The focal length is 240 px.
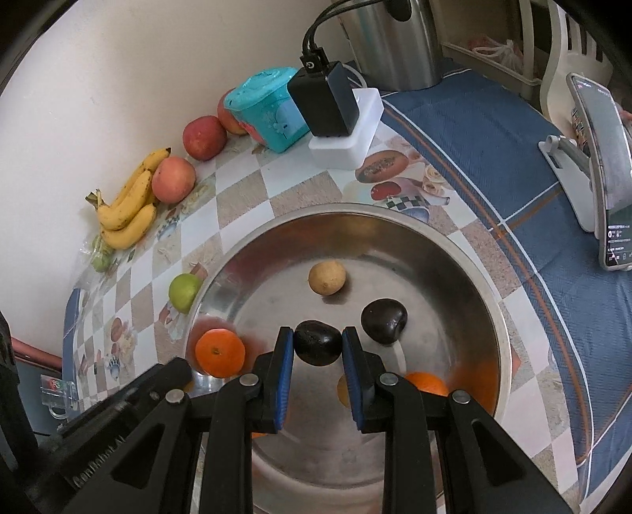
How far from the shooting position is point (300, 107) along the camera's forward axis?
170 millimetres

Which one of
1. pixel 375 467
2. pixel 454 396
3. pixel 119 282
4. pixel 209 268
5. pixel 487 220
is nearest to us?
pixel 454 396

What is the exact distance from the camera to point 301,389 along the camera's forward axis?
0.161 m

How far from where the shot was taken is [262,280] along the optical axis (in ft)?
0.649

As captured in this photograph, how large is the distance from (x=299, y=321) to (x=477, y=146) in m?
0.232

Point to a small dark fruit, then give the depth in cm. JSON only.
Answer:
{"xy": [318, 347], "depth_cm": 11.2}

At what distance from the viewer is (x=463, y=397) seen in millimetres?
62

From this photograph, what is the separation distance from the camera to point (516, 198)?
0.143 meters

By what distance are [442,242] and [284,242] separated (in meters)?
0.115

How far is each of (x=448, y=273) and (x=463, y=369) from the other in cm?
6.0

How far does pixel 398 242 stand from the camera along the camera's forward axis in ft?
0.492

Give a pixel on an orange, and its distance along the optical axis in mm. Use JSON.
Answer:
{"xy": [220, 353], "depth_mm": 160}

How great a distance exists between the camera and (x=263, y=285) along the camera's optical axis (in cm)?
19.8

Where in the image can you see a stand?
(571, 183)

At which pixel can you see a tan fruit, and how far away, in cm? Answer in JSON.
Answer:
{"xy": [327, 278], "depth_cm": 16.2}

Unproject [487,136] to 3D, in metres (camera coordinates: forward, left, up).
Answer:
(0.171, -0.176, 0.138)

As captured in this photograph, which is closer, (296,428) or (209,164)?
(296,428)

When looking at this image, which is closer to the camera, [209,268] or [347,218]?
[347,218]

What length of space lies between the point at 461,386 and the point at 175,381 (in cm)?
17.1

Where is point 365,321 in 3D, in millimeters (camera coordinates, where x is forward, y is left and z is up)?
(145, -31, -30)

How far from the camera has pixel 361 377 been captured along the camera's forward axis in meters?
0.079

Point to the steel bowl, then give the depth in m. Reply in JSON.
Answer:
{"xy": [466, 261], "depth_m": 0.118}
